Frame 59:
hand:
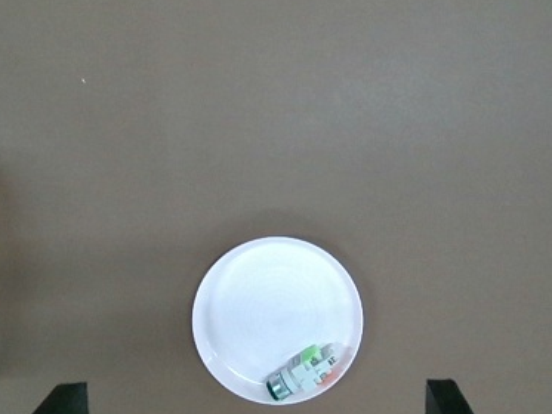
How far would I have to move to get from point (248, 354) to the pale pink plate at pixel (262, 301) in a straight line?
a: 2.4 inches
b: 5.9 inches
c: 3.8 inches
a
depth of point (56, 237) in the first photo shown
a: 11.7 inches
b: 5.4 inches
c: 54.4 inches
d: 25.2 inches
d
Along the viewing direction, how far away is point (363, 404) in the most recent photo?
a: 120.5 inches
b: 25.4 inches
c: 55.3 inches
b
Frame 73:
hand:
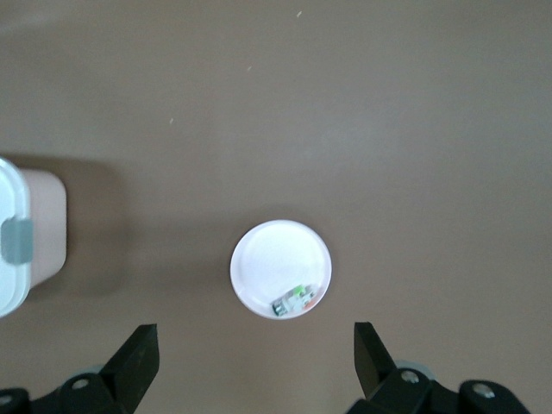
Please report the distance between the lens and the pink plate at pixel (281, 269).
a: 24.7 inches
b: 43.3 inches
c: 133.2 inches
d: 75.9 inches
a
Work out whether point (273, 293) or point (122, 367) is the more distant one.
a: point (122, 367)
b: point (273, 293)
b
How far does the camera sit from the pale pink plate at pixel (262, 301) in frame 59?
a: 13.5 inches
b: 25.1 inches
b
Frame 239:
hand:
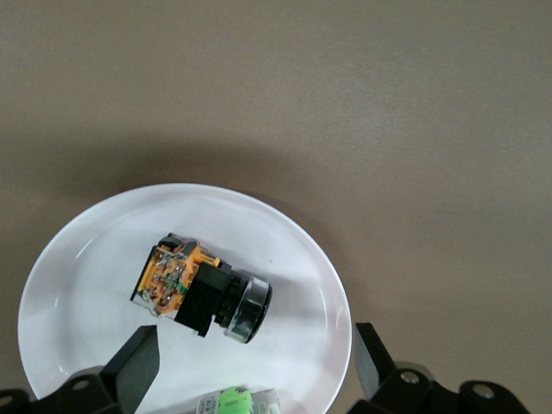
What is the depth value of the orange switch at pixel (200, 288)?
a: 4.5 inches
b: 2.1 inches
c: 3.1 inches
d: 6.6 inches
d
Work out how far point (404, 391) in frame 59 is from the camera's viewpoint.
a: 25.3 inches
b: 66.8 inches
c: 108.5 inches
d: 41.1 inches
a
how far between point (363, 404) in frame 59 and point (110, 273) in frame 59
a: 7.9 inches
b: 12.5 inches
b
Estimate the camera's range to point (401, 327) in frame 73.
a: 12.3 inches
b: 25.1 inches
b
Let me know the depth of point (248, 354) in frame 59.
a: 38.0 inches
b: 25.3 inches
b
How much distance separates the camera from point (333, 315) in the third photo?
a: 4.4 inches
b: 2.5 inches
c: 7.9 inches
c
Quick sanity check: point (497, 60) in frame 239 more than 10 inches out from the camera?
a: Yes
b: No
b
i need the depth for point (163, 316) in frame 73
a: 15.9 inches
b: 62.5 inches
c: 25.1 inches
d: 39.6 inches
c
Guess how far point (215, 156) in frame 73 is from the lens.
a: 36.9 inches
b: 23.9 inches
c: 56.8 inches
b
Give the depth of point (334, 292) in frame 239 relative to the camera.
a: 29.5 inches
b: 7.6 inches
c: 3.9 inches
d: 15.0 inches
b
